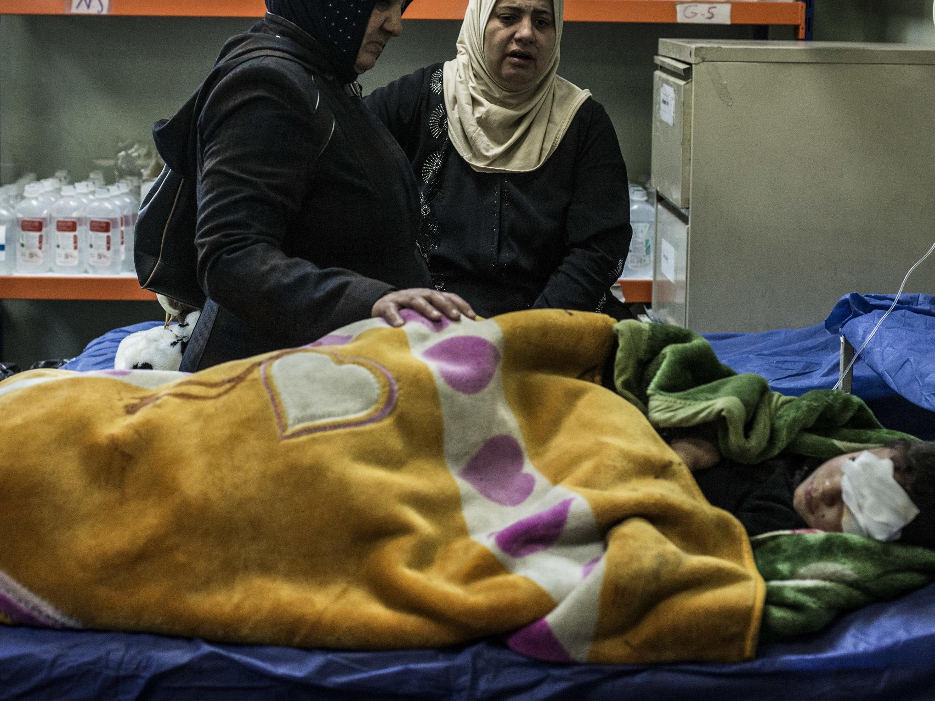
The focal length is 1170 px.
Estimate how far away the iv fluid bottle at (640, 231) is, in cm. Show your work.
Edge pixels: (642, 186), (635, 279)
True size ≈ 27.8 cm
Size in pixels = √((642 - 635)² + (279 - 186)²) = 93 px
Depth = focal length · true size / size in pixels = 1170 · 27.8 / 93 = 349.7 cm
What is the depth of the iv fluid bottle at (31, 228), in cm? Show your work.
Edge pixels: (31, 182), (33, 273)
True size ≈ 26.5 cm
Size in pixels = √((33 - 31)² + (273 - 182)²) = 91 px
Depth = focal length · true size / size in pixels = 1170 · 26.5 / 91 = 340.7 cm
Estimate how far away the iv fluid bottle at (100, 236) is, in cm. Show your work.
Edge pixels: (102, 186), (105, 274)
True size ≈ 25.6 cm
Size in pixels = √((105 - 102)² + (274 - 186)²) = 88 px
Depth = focal length · true size / size in pixels = 1170 · 25.6 / 88 = 340.4 cm
